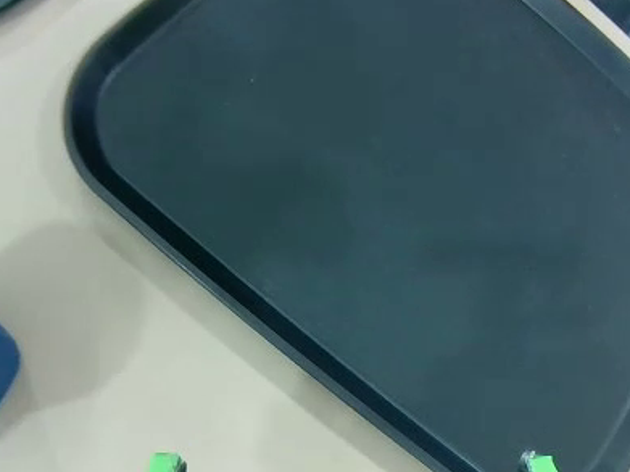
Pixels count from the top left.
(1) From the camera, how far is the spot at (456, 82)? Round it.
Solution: Close to 30 centimeters.
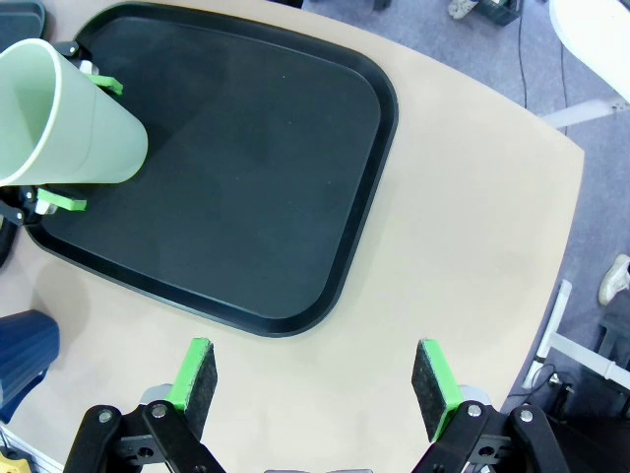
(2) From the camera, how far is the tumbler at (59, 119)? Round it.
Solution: Close to 14 centimeters.
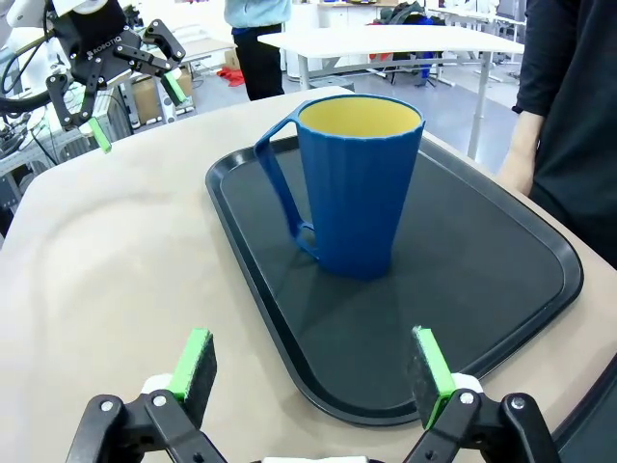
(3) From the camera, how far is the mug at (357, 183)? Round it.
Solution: Close to 20 centimeters.
